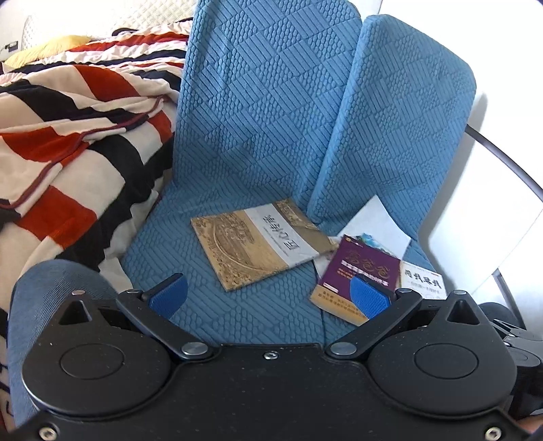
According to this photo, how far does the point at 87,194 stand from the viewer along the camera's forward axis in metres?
0.345

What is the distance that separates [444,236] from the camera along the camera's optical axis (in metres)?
0.657

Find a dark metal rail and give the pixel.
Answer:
(502, 159)

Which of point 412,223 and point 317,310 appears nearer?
point 317,310

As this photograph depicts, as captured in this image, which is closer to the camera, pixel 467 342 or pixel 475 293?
pixel 467 342

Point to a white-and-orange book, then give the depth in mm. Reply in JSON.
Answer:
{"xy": [420, 280], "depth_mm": 546}

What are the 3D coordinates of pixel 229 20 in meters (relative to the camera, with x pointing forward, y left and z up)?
(0.424, 0.083, 0.418)

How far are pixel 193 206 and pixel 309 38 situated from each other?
1.542 feet

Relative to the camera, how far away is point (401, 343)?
0.058m

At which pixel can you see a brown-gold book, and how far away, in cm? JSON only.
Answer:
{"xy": [258, 242], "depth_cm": 56.0}

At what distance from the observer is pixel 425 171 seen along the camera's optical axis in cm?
54.2

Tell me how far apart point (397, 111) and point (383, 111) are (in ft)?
0.120

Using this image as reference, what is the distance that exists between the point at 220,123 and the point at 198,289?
1.212 feet

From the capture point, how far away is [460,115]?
0.447m

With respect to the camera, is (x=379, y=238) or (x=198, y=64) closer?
(x=198, y=64)

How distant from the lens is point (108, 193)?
15.53 inches

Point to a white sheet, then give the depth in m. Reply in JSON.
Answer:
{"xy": [373, 220], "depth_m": 0.653}

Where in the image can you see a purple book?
(359, 268)

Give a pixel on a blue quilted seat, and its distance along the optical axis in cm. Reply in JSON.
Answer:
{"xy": [190, 237], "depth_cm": 53.2}

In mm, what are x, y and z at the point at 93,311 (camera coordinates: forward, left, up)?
(70, 63, -34)

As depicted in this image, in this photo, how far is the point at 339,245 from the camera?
0.592m

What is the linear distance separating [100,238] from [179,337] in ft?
1.330

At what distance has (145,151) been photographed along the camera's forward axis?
525 mm
